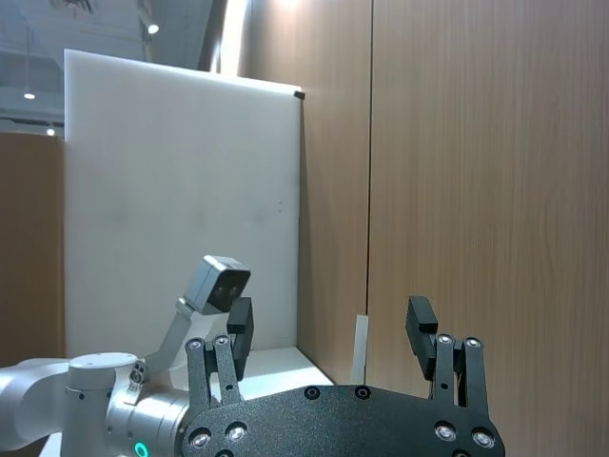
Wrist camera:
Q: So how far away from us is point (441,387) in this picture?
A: 12.9 centimeters
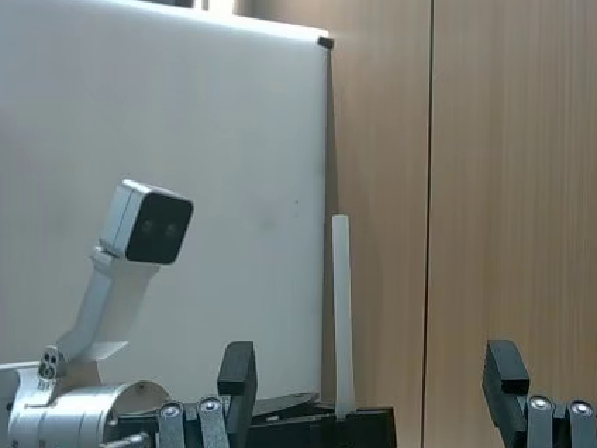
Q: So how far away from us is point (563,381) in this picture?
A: 43.4 centimeters
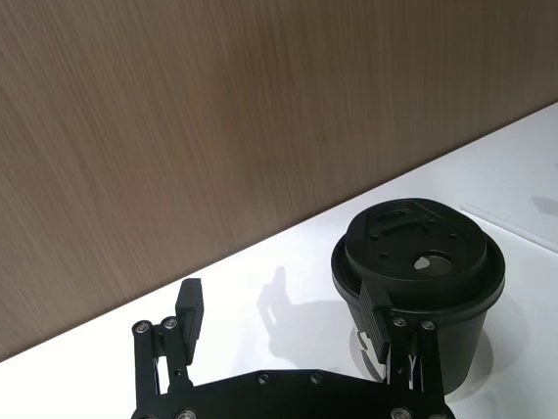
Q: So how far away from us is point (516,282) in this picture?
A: 30.6 centimeters
